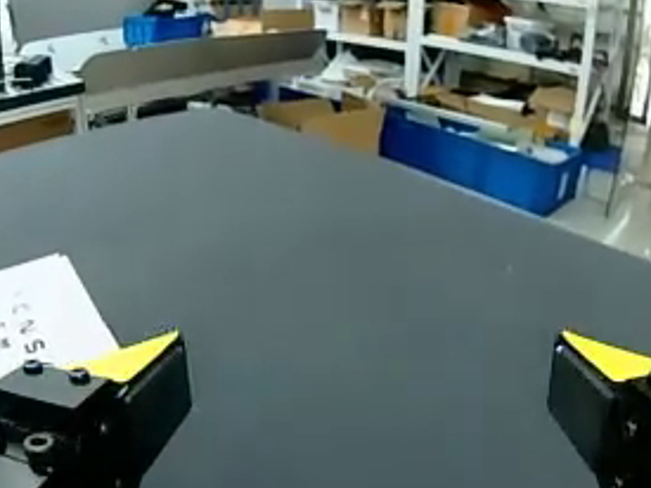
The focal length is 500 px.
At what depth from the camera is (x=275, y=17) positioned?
247.7 centimetres

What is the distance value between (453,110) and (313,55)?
0.876m

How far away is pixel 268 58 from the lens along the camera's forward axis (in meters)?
2.391

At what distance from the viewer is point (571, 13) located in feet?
7.939

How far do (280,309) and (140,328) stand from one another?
12.3 centimetres

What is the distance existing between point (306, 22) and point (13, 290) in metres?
2.639

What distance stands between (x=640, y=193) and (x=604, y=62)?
2.654ft

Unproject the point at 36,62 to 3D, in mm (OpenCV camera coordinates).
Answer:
(-959, -545, 1354)

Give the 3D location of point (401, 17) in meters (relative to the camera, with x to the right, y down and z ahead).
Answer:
(0.485, -1.481, 3.019)

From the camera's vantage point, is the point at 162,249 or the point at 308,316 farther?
the point at 162,249

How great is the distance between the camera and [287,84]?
11.160 feet

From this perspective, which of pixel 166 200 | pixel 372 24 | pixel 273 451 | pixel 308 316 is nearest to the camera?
pixel 273 451

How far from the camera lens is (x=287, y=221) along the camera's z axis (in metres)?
0.579

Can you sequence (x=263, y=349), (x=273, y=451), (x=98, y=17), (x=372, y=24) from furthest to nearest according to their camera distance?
(x=372, y=24), (x=98, y=17), (x=263, y=349), (x=273, y=451)

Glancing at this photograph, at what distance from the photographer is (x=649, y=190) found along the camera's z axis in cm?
250.7

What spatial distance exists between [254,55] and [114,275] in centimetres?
208.3

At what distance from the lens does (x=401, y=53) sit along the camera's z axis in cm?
347.6

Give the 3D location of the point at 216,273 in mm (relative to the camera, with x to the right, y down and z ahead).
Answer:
(-106, 30, 478)

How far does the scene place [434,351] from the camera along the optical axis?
385mm

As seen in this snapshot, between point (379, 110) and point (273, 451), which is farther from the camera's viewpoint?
point (379, 110)

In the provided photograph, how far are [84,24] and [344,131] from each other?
179.5 centimetres

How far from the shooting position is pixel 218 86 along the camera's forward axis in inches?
91.13

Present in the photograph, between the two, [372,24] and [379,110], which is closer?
[379,110]
